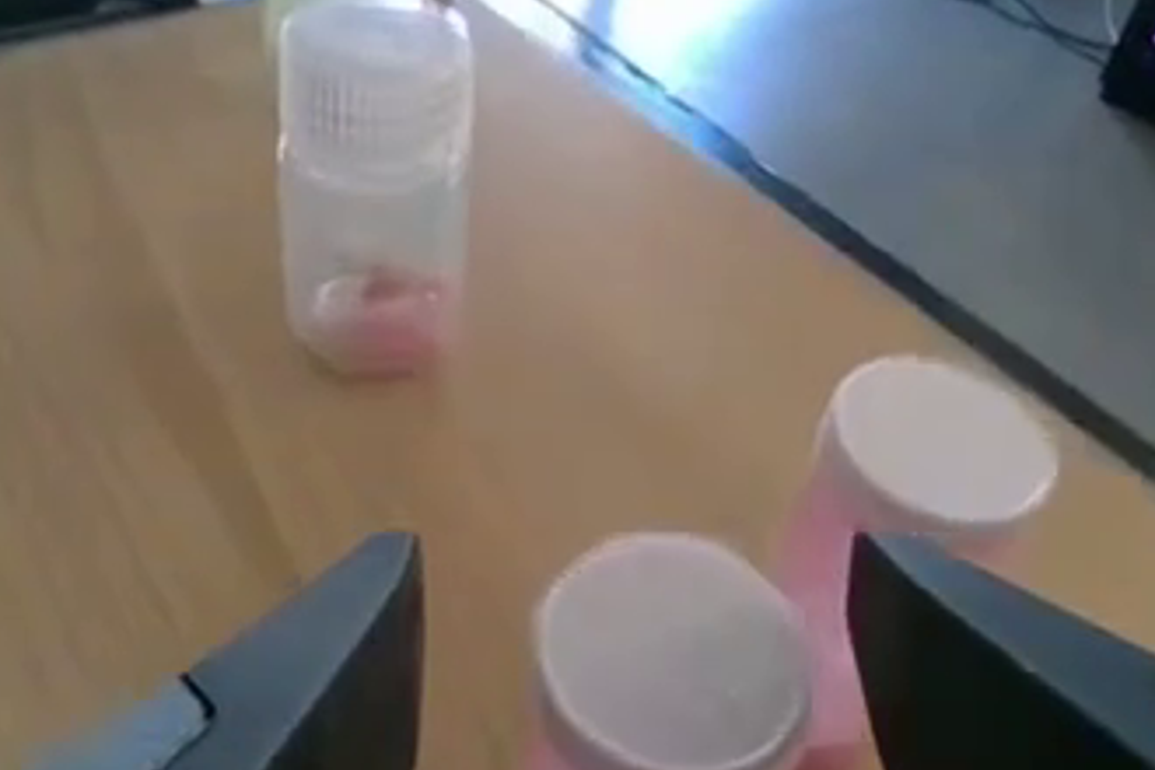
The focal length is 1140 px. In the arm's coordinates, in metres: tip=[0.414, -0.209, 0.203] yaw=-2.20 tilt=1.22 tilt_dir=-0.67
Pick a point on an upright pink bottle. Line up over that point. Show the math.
Upright pink bottle: pixel (659, 747)
Going straight down, the gripper lands at: (653, 593)
Gap right in the image ≈ 0.000 m
Gap up in the image ≈ -0.016 m
Image right, in the arm's axes = (cos(yaw), sin(yaw)) = (cos(-2.20), sin(-2.20)) = (-0.589, -0.808)
Image up, in the arm's axes = (-sin(yaw), cos(yaw)) = (0.808, -0.589)
Move = gap right × image right + gap up × image up = 0.000 × (-0.589, -0.808) + (-0.016) × (0.808, -0.589) = (-0.013, 0.009) m
Goal = tip + move = (0.414, -0.209) + (-0.013, 0.009) = (0.401, -0.200) m
Length of the move = √((-0.013)² + 0.009²) = 0.016 m
Lined up to begin with (within 0.02 m)? 0.016 < 0.02, so yes
